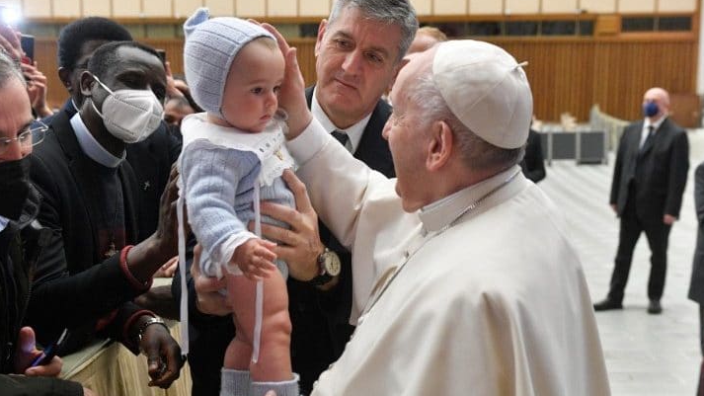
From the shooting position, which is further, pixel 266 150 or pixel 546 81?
pixel 546 81

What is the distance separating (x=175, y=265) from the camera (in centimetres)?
327

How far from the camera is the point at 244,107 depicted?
6.76 feet

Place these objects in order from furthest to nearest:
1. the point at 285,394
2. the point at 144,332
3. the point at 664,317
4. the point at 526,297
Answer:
the point at 664,317 > the point at 144,332 > the point at 285,394 > the point at 526,297

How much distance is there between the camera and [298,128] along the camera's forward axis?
233 centimetres

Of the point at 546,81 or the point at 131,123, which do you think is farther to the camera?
the point at 546,81

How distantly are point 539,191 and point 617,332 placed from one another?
5.55 meters

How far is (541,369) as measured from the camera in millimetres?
1763

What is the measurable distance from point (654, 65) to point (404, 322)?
75.3 ft

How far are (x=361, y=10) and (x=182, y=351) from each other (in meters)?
1.25

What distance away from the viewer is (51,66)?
22981 millimetres

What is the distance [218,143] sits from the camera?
6.58ft

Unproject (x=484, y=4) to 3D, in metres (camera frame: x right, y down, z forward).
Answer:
(3.81, -5.57, 22.29)

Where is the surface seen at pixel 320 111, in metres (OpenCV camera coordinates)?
(-0.11, -0.31, 2.73)

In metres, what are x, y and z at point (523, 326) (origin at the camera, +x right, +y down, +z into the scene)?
(0.38, 0.29, 1.72)

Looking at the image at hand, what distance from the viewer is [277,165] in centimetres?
213

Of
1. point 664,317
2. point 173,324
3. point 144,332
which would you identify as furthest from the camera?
point 664,317

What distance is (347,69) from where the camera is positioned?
2.59m

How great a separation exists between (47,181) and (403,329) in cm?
130

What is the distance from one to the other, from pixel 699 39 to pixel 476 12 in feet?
21.0

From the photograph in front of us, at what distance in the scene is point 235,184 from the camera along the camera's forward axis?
2.01m

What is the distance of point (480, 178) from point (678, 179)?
6379mm

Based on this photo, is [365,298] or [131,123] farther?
[131,123]
